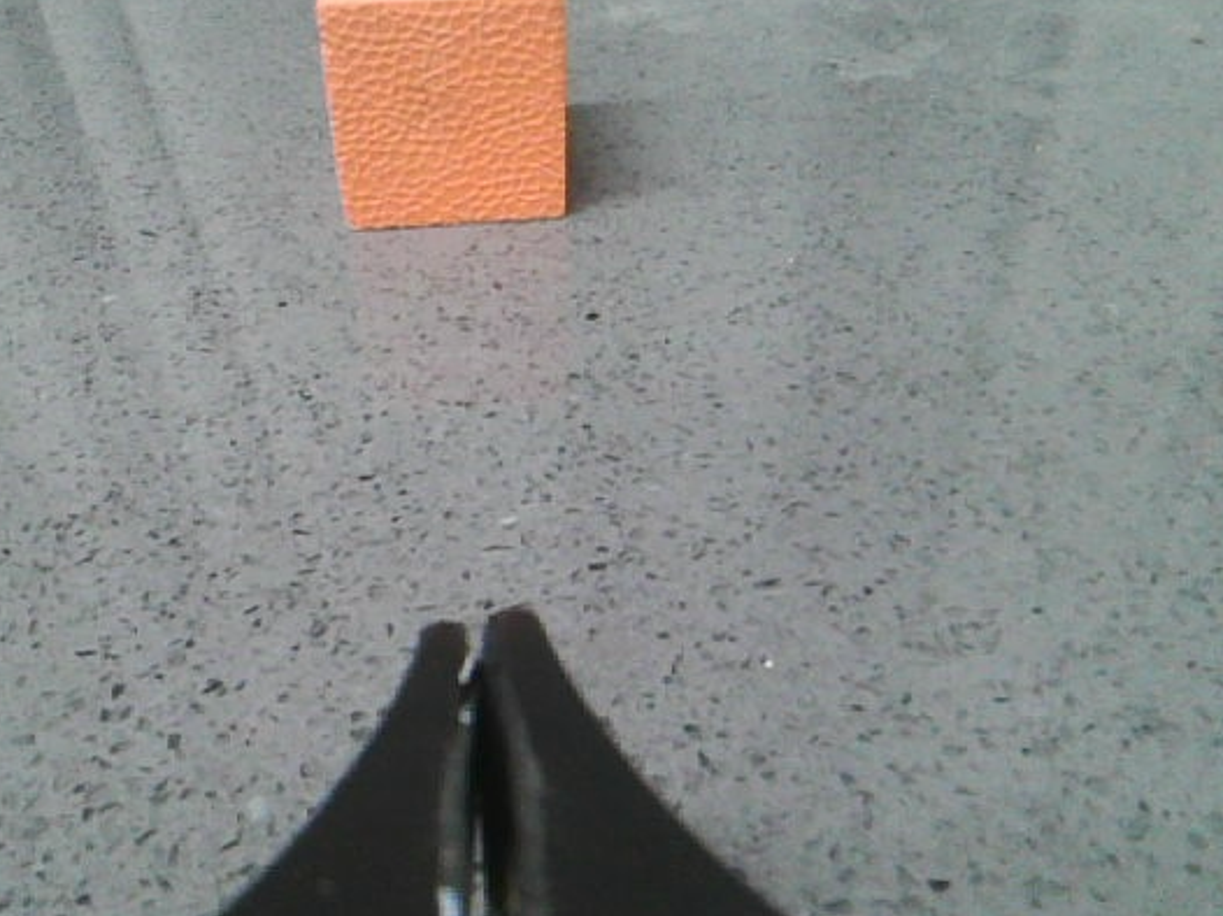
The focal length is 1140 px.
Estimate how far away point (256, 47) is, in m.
0.44
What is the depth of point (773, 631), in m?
0.18
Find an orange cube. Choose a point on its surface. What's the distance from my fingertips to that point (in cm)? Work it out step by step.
Where the fingertips would meet: at (505, 705), depth ≈ 11.7 cm
Orange cube: at (442, 75), depth ≈ 28.2 cm
Forward = object depth - fingertip depth = 28.2 - 11.7 = 16.5 cm
Right of the fingertips ≈ -1.1 cm
Down from the fingertips ≈ -11.0 cm
Straight-line distance = √(forward² + right² + down²) = √(16.5² + (-1.1)² + (-11.0)²) = 19.9 cm
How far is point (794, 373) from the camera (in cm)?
24.3
